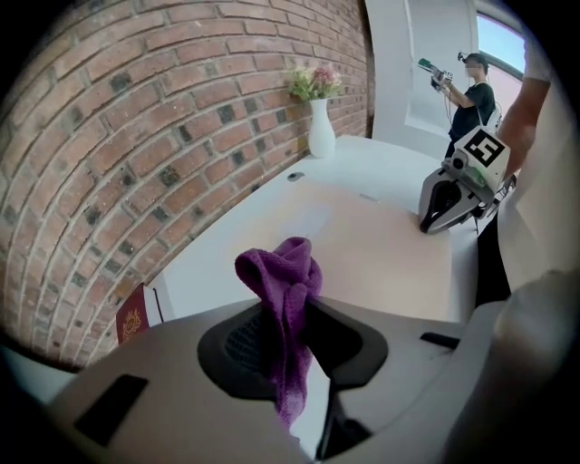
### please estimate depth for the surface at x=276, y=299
81 mm.

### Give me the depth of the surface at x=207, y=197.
338 mm.

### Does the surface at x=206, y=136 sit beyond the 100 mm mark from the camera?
Yes.

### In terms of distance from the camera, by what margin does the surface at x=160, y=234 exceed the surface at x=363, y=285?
125 mm.

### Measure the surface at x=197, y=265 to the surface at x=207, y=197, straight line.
183 mm.

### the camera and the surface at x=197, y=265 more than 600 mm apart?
No.

